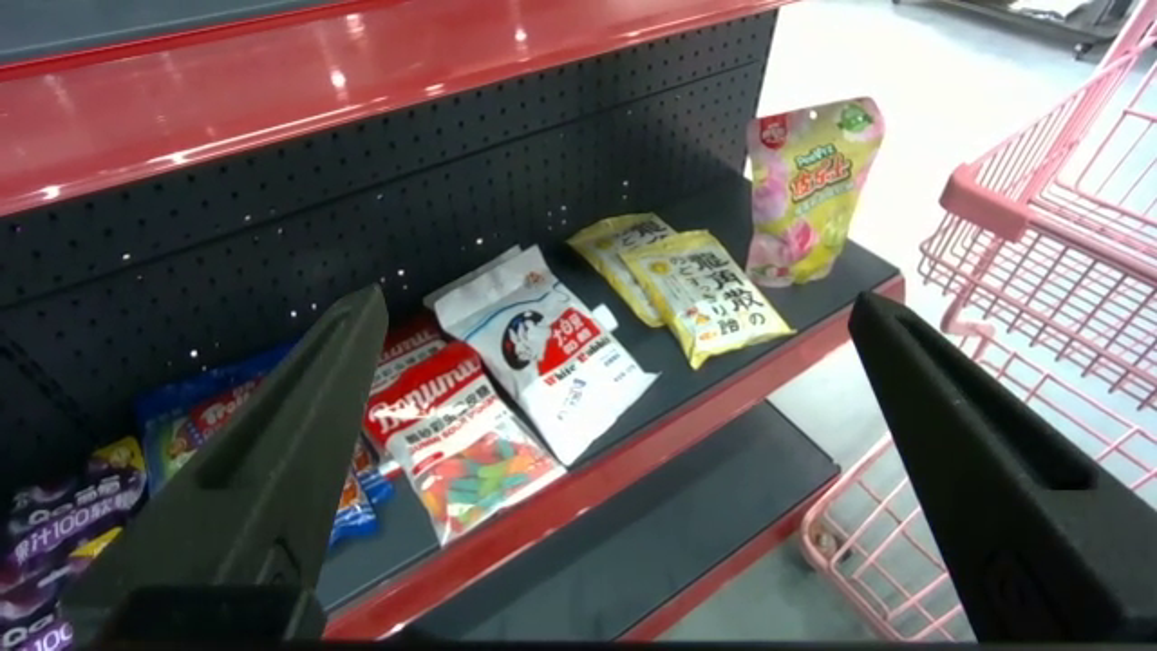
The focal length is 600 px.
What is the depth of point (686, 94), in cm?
74.5
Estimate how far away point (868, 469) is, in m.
1.015
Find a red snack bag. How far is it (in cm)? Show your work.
Position in the image: (472, 458)
Edge pixels: (410, 370), (503, 508)
Span in pixels = sqrt((503 - 410)^2 + (508 - 370)^2) = 166 px
True span ≈ 15.9 cm
Distance from the camera = focal length * true span / span in pixels = 600 * 15.9 / 166 = 57.5 cm
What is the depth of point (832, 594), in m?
0.927
